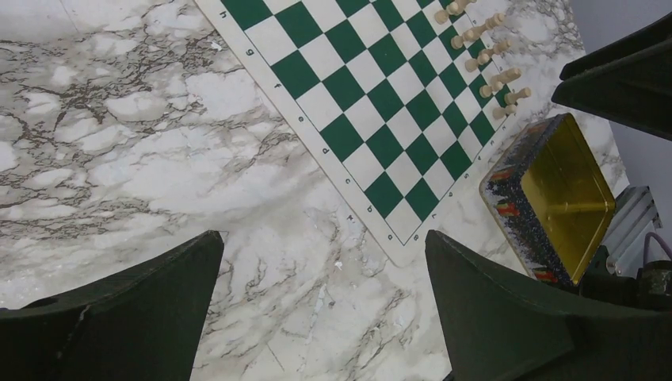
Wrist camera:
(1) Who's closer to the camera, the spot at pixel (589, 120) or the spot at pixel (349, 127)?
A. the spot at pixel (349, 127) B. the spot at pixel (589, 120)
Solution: A
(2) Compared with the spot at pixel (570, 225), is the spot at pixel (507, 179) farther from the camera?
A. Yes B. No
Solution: B
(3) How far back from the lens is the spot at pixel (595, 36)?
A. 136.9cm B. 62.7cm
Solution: B
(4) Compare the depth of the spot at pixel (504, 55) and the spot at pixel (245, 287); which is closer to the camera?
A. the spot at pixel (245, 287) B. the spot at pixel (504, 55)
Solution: A
